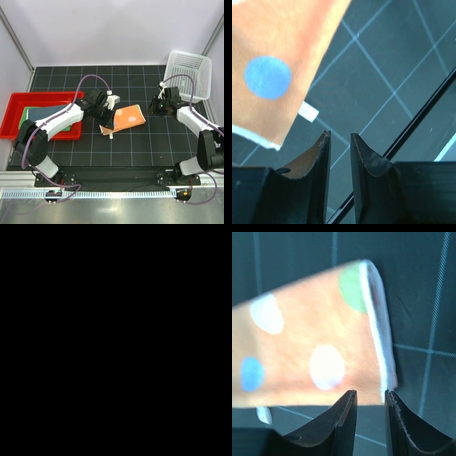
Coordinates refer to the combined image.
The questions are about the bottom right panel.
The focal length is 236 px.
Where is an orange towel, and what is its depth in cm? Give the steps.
Location: (301, 358)
Edge pixels: (288, 284), (307, 404)
Span in the image = √((307 - 288)² + (404 - 284)²) = 121 px
True span ≈ 12.4 cm
Depth = focal length × true span / span in the image = 236 × 12.4 / 121 = 24.2 cm
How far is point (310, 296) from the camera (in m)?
0.218
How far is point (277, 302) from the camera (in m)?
0.238
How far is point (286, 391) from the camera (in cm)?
26.4
